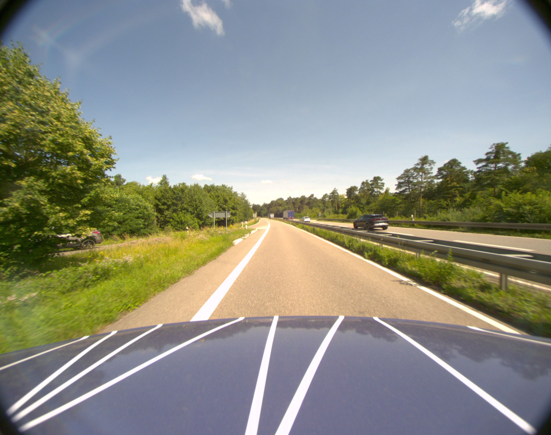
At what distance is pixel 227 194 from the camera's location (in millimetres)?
53198

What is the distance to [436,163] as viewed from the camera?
193 feet

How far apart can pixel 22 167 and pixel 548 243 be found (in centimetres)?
1982

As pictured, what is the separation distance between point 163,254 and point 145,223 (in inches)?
851

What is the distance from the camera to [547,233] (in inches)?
388

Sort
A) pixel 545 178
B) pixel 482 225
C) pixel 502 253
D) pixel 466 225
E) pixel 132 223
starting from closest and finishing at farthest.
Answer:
pixel 502 253, pixel 482 225, pixel 466 225, pixel 132 223, pixel 545 178

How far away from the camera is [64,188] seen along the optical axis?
5.23m

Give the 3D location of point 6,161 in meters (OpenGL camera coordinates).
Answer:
(-7.55, 1.62, -5.40)

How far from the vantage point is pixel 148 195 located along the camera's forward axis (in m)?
35.4

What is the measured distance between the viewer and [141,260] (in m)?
6.59

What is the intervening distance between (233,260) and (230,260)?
248 mm

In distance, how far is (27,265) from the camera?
5420mm

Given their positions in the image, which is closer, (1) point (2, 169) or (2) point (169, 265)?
(1) point (2, 169)

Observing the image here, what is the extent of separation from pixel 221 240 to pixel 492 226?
17.0 meters

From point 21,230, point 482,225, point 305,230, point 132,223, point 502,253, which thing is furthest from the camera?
point 132,223

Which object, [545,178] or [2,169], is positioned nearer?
[2,169]

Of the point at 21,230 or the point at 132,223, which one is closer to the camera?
the point at 21,230

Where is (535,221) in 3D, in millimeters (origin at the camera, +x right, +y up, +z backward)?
(14125, -76, -10564)

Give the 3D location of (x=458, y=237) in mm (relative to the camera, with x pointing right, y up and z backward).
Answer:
(11060, -1078, -11736)

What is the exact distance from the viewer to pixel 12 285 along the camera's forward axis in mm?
5246

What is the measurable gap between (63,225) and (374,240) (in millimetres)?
9780

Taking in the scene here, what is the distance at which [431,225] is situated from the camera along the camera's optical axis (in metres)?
16.7

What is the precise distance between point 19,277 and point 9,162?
10.7 ft
